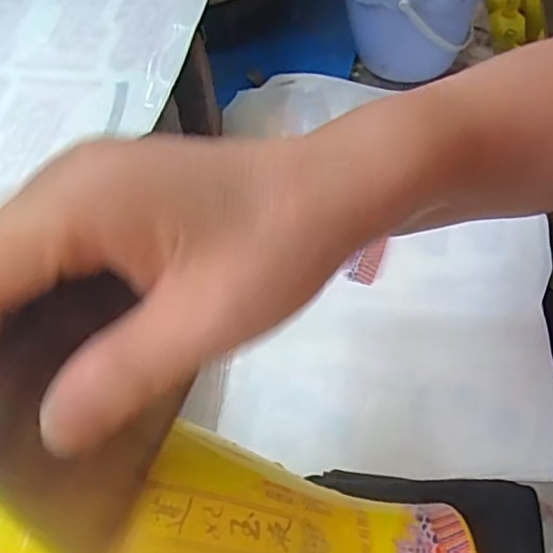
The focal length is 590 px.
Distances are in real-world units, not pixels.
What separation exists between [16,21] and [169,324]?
390 mm

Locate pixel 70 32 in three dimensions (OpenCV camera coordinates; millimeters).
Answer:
(-140, -171, 454)

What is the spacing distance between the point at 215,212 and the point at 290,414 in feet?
0.83

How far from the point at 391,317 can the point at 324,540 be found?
0.738ft

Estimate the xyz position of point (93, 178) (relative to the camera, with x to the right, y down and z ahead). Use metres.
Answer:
(-0.045, -0.025, 0.161)

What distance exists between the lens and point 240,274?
167mm

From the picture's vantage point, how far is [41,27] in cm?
46.2

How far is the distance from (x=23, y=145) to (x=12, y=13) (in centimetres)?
14.1

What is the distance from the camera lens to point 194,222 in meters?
0.17

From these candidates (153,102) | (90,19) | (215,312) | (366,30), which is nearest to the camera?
(215,312)

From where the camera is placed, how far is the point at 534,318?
417mm

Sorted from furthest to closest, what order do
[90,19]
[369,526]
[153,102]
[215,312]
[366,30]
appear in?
[366,30] → [90,19] → [153,102] → [369,526] → [215,312]

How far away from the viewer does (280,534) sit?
215 millimetres

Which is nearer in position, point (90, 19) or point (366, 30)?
point (90, 19)

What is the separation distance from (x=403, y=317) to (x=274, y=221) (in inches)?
10.91

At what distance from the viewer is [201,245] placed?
0.17 meters

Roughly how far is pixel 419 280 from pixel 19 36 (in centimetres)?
33.2

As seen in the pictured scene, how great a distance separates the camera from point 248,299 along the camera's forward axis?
0.17 metres

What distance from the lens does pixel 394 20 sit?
20.98 inches

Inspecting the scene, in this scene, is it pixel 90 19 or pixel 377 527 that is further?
pixel 90 19

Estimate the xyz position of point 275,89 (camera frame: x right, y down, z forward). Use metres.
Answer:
(0.003, -0.185, 0.603)

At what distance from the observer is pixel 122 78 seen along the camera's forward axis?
0.42m
